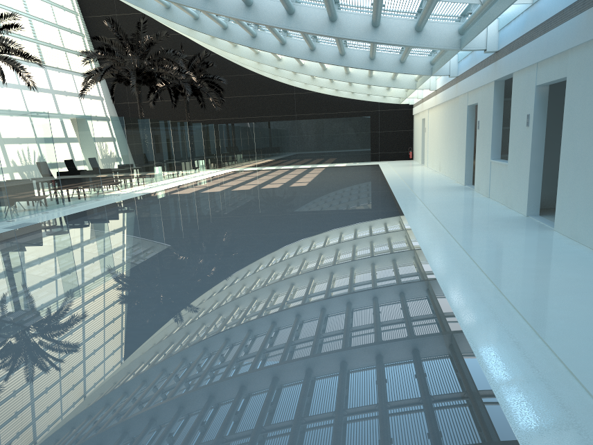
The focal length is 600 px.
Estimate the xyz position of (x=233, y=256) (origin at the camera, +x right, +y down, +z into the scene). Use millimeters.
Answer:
(-948, 513, 9148)

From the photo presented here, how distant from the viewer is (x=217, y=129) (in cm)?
3876

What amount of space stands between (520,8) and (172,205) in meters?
10.1

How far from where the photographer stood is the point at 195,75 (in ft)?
120

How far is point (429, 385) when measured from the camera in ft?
12.9

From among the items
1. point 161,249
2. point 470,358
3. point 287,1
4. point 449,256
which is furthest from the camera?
point 287,1

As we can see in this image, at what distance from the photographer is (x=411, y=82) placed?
26418mm

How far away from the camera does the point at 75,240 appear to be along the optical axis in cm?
1167

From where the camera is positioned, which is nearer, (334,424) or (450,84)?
(334,424)

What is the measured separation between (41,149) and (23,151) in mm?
979

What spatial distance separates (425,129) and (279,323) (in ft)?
89.3

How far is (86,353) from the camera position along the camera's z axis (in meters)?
5.01

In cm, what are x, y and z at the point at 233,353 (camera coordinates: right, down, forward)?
(-52, 105, 479)

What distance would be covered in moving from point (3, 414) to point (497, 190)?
40.8 ft

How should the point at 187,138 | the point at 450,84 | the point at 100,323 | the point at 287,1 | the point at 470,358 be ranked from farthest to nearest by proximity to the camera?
1. the point at 187,138
2. the point at 450,84
3. the point at 287,1
4. the point at 100,323
5. the point at 470,358

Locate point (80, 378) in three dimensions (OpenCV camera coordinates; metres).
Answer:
(-1.62, 1.15, 4.43)

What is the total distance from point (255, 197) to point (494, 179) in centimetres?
723

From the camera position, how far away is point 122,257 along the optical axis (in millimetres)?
9584

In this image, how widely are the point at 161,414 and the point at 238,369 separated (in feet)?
2.81

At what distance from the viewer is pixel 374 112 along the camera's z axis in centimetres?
3916

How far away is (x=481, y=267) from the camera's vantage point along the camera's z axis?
23.9ft

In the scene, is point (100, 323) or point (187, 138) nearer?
point (100, 323)
